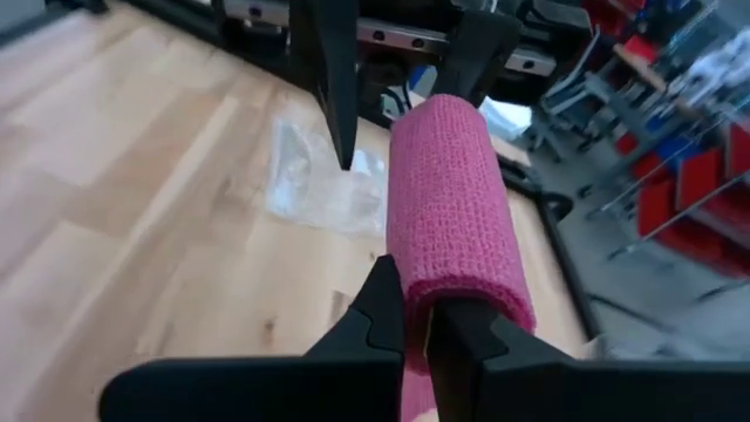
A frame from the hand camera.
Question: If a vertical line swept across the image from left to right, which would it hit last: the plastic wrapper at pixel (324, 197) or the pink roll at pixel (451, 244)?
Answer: The pink roll.

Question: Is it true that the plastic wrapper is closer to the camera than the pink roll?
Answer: No.

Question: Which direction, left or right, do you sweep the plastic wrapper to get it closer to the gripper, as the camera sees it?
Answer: Right.

